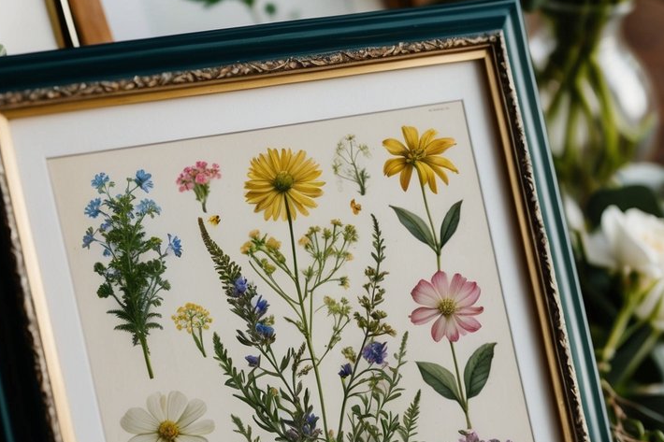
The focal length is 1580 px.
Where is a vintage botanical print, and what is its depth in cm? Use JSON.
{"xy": [310, 411], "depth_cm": 62.4}
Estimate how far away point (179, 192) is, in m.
0.618
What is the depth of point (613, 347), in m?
0.736
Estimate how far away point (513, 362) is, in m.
0.645
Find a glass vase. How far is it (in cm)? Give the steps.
Pixel: (591, 92)
Endpoints: (575, 5), (607, 181)
Span in the image = sqrt((607 - 575)^2 + (181 - 5)^2) = 179 px
Physical span: about 9.6 cm
Depth = focal length * physical span / span in the image = 1580 * 9.6 / 179 = 84.7 cm
